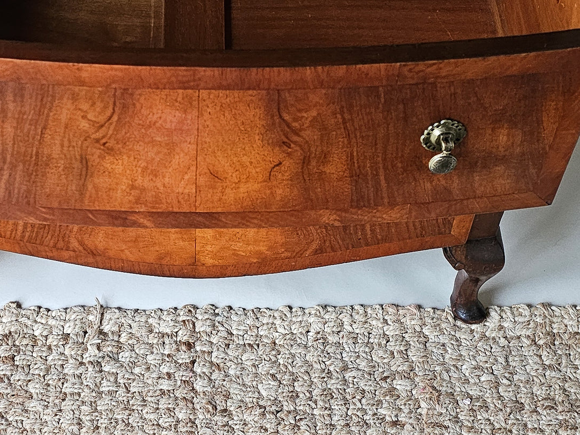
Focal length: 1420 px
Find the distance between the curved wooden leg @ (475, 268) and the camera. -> Somewhere near 5.1 feet.
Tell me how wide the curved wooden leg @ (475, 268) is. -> 0.2 feet
